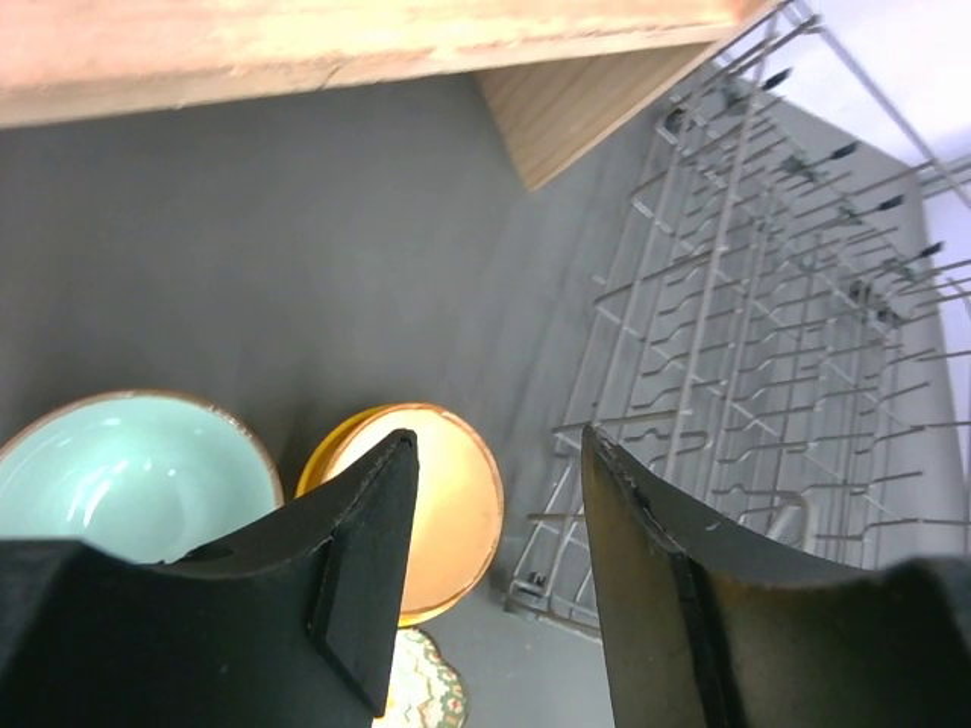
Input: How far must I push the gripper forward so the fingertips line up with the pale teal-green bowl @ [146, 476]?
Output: 0.068 metres.
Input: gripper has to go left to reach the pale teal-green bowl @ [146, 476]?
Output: Yes.
